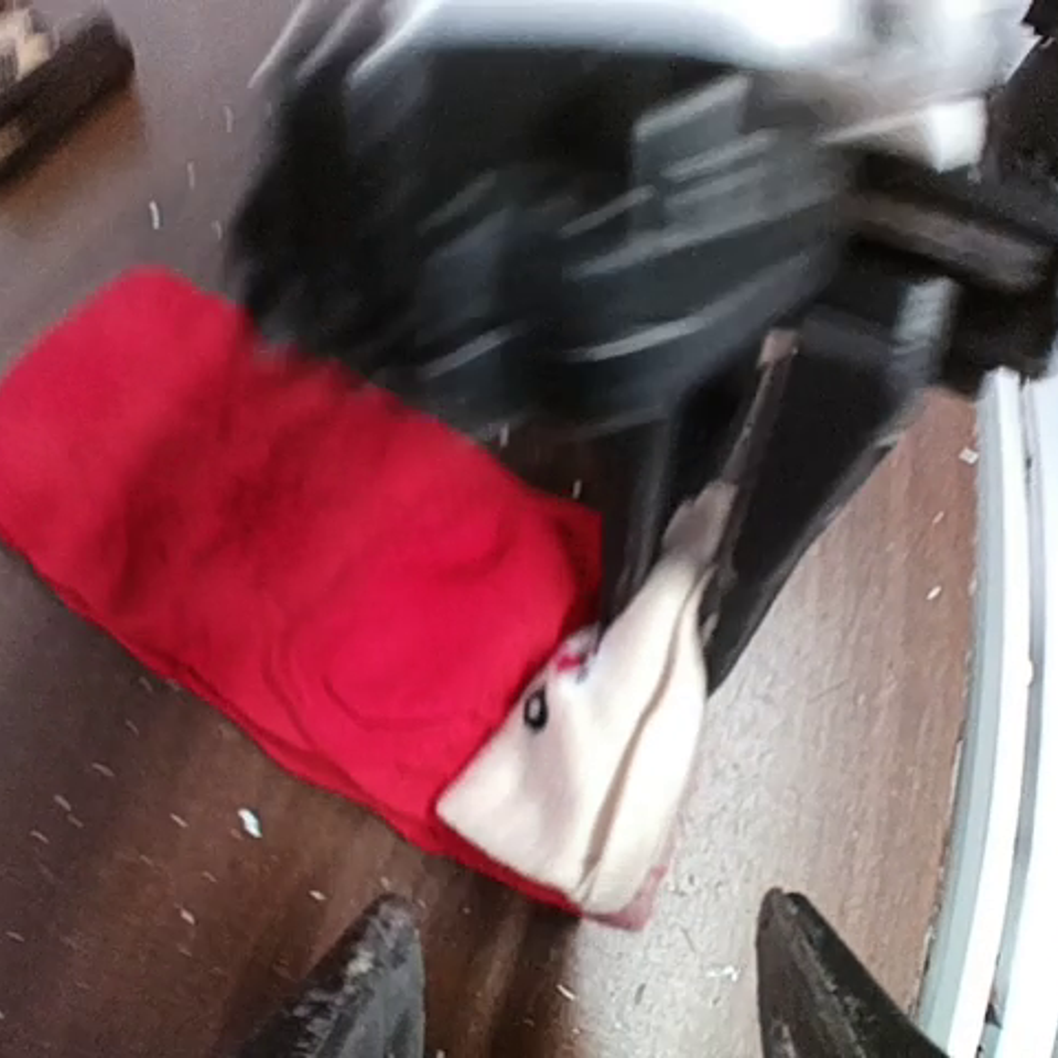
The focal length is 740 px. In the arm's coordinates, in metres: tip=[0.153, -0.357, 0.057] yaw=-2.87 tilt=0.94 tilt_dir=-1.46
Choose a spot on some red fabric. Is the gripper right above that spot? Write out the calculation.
Red fabric: pixel (285, 538)
Spot straight below the gripper: (539, 923)
Gap right in the image ≈ -0.058 m
Gap up in the image ≈ 0.073 m
Image right, in the arm's axes = (cos(yaw), sin(yaw)) = (cos(-2.87), sin(-2.87)) = (-0.963, -0.268)
Image up, in the arm's axes = (-sin(yaw), cos(yaw)) = (0.268, -0.963)
Move = gap right × image right + gap up × image up = -0.058 × (-0.963, -0.268) + 0.073 × (0.268, -0.963) = (0.075, -0.055) m
Target = tip + move = (0.153, -0.357) + (0.075, -0.055) = (0.228, -0.412) m
Length of the move = √(0.075² + (-0.055)²) = 0.093 m
Lined up (within 0.02 m)? 0.093 ≥ 0.02, so no
